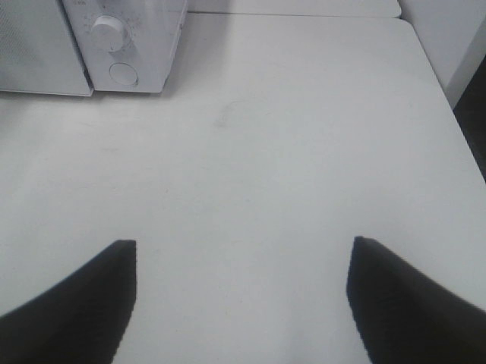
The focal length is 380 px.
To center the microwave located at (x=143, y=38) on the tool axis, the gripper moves 11.0 cm left and 5.4 cm up.
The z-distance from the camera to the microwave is 45.3 cm.
